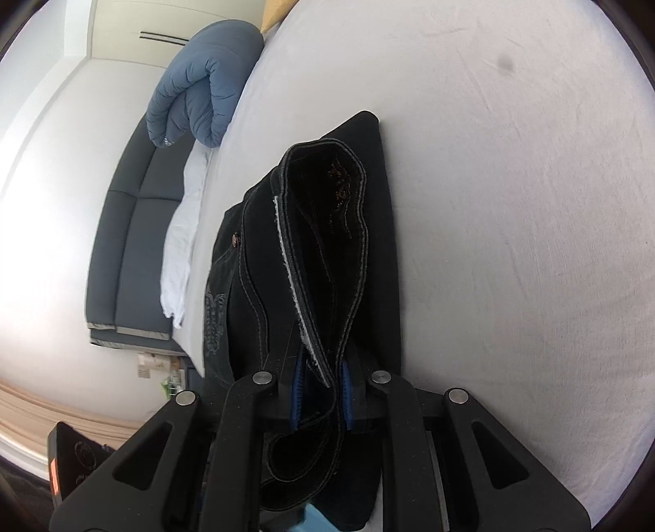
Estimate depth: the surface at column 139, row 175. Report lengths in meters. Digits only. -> 1.259
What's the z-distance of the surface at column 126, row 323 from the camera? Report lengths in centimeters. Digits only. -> 120.1
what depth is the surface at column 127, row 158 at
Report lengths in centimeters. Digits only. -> 120.7
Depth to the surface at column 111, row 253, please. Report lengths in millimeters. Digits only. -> 1130
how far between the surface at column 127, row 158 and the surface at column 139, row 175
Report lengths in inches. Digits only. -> 7.0
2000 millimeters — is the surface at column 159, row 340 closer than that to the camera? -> Yes.
